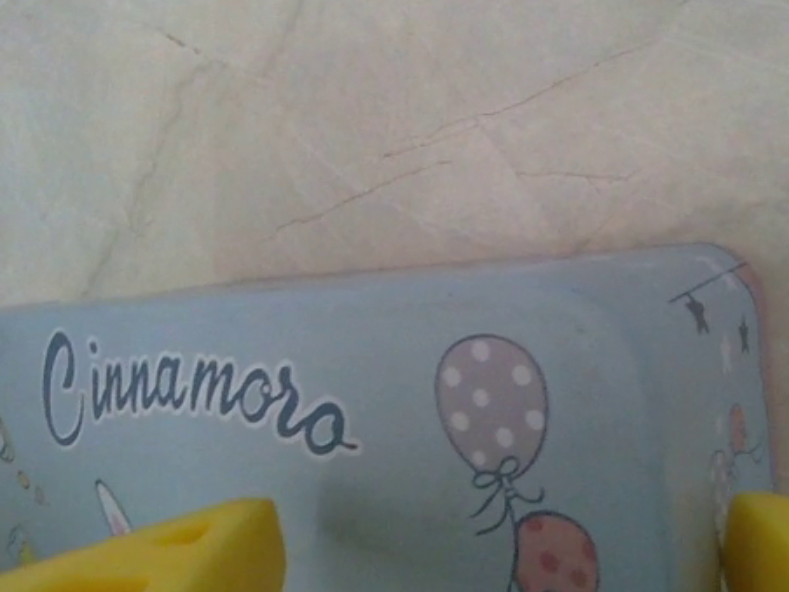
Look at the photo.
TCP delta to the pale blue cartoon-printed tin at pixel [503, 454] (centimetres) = right by 0.0 / up by 1.8 / back by 0.5
